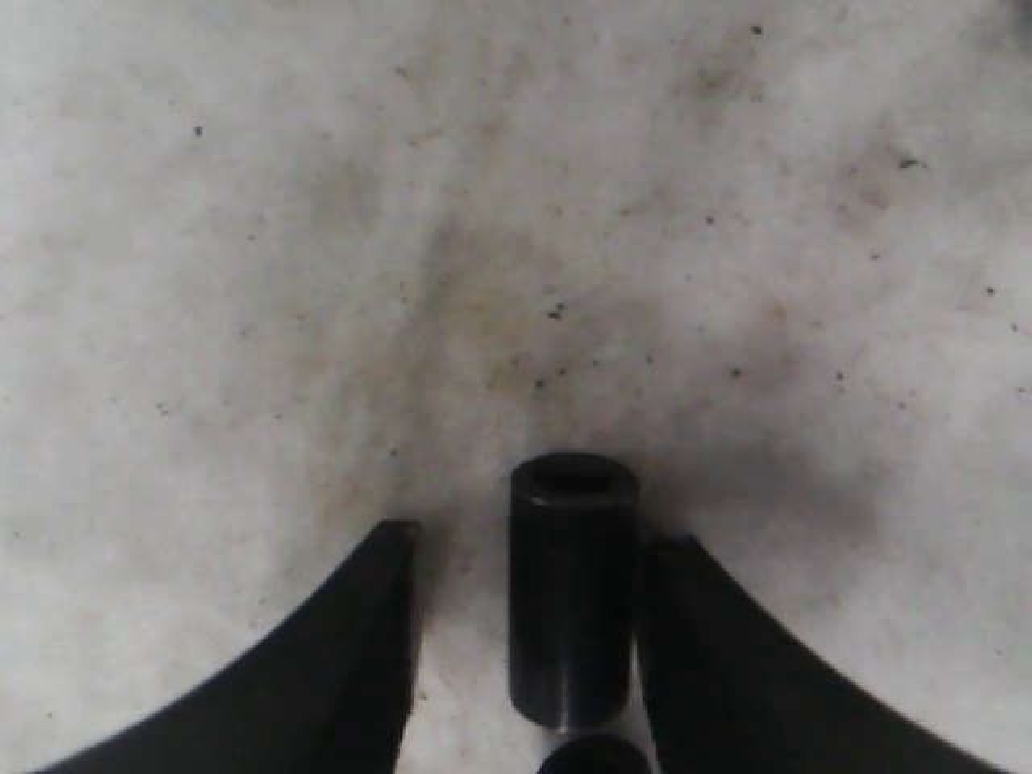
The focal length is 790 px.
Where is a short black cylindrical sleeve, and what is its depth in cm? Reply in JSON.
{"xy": [573, 589], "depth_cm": 10.7}
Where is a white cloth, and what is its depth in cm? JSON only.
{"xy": [486, 242], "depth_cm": 11.2}
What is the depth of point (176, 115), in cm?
11.1
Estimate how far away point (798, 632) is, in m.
0.122
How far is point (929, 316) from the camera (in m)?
0.109
